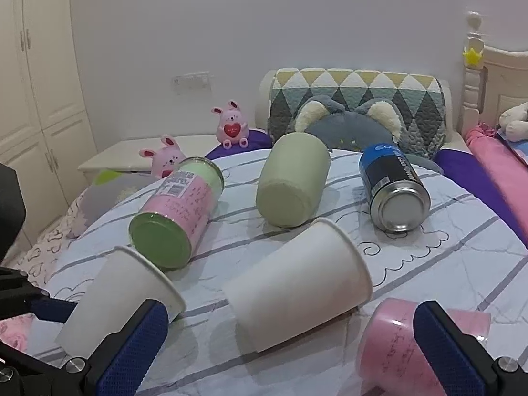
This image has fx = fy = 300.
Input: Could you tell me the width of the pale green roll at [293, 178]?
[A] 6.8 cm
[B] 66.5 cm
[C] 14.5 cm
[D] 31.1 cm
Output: A
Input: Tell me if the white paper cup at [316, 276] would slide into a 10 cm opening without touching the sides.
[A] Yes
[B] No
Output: A
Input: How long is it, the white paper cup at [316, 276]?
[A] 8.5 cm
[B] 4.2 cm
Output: A
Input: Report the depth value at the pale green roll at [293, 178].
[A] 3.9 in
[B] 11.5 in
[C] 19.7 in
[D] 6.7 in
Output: B
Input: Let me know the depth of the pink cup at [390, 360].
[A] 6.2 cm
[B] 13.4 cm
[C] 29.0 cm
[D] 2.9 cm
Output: B
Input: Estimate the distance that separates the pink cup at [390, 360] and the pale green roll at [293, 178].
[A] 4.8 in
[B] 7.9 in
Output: B
